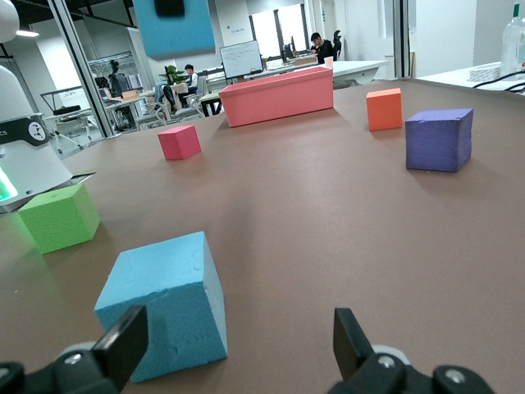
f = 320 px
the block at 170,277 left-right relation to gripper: left
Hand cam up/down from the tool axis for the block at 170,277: up
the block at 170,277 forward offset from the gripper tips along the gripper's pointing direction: 0.7 inches
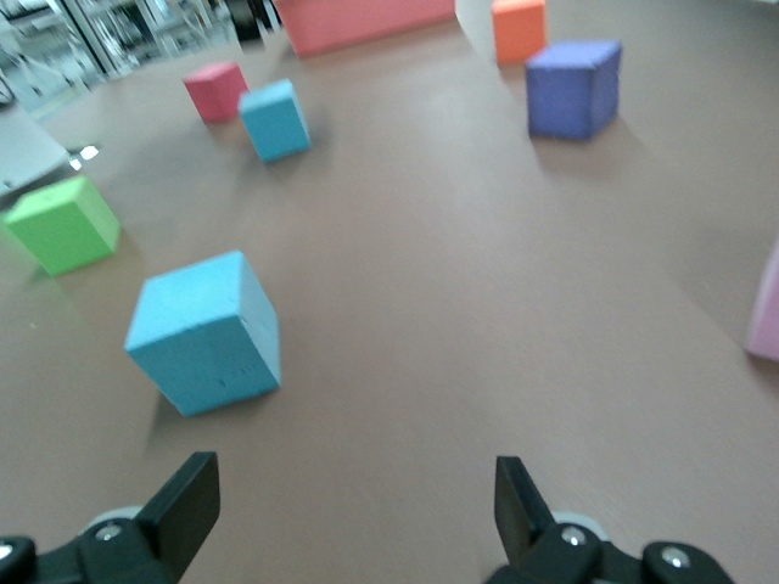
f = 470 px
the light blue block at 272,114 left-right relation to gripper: left
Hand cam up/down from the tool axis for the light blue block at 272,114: up
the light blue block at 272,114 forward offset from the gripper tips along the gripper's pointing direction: 14.4 inches
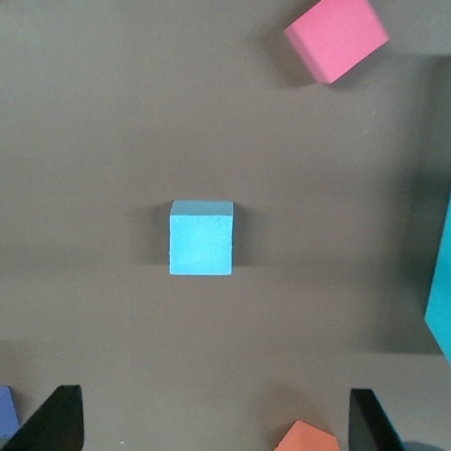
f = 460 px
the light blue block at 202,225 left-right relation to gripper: left
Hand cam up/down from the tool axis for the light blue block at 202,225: up
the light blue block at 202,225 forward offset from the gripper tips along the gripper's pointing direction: 10.5 inches
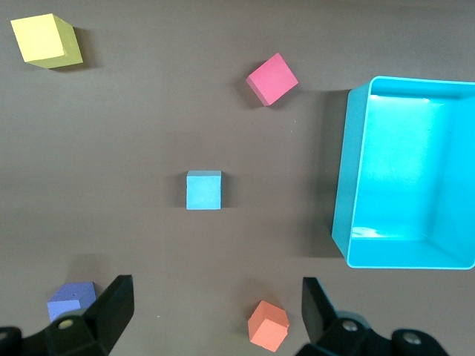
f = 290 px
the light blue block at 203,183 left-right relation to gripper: left
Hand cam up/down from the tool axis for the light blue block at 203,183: up
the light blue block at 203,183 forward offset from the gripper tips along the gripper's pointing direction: 13.3 inches
